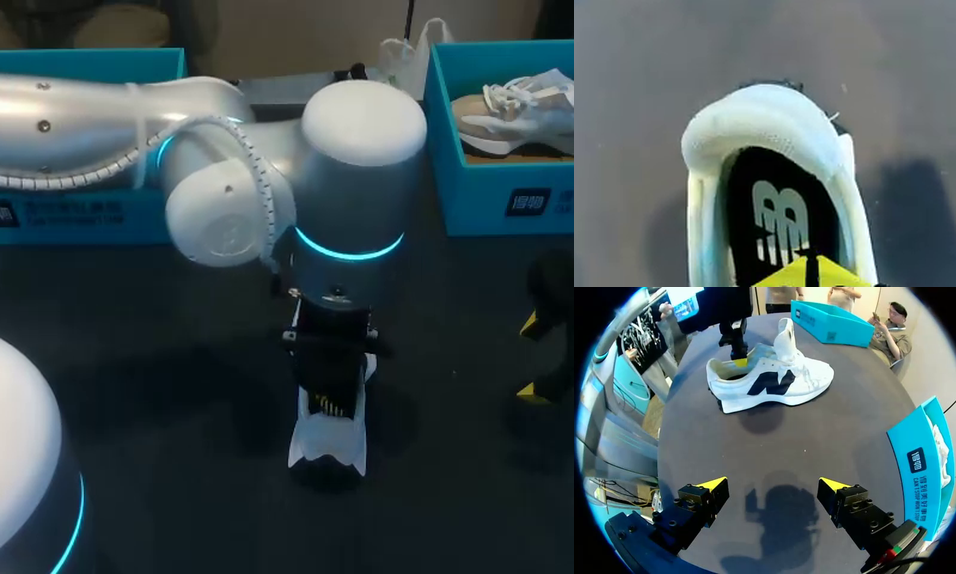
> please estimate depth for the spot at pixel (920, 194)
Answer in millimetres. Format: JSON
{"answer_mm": 180}
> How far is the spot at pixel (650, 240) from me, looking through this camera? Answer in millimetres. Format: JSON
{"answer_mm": 199}
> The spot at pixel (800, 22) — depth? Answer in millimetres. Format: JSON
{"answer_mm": 201}
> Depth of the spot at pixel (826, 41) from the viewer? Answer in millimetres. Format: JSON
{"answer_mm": 197}
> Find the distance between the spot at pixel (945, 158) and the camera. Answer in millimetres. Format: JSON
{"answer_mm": 179}
